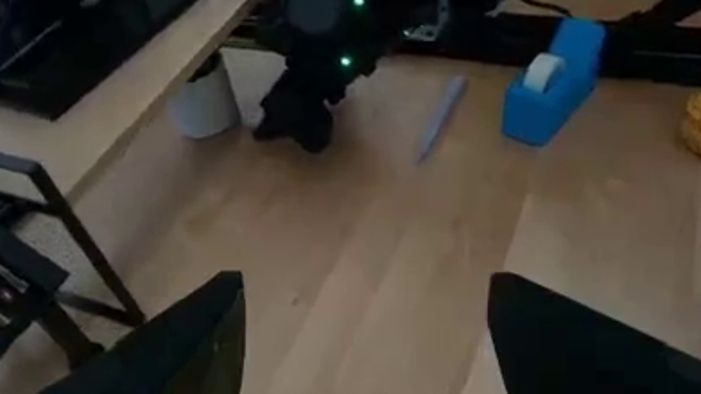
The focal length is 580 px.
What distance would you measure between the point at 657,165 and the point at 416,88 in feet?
0.80

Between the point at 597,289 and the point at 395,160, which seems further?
the point at 395,160

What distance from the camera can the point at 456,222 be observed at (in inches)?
19.82

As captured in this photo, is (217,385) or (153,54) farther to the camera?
(153,54)

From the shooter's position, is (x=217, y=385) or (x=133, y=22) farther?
(x=133, y=22)

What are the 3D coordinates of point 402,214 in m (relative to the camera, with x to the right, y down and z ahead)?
(0.045, 0.015, 0.517)

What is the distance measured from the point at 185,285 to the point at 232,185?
0.12 metres

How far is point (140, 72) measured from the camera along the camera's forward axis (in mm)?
463

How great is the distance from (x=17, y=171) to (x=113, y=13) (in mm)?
244

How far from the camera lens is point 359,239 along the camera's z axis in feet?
1.65

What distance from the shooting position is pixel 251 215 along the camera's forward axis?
0.54m

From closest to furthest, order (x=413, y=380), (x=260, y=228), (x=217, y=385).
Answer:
(x=217, y=385) → (x=413, y=380) → (x=260, y=228)

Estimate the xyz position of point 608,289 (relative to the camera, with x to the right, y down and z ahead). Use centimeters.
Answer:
(19.1, 6.8, 44.2)

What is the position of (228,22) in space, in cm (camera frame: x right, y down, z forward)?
(-10.8, -15.5, 50.6)

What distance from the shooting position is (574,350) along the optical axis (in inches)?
3.13

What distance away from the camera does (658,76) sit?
58.8 centimetres

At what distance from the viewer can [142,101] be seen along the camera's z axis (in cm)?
43.6

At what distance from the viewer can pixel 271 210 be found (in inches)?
21.31

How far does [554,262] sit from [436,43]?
0.31 metres

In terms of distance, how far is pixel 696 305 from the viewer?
0.42 m

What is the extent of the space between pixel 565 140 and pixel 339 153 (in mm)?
214

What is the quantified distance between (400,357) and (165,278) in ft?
0.71

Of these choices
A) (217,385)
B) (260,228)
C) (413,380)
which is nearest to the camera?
(217,385)
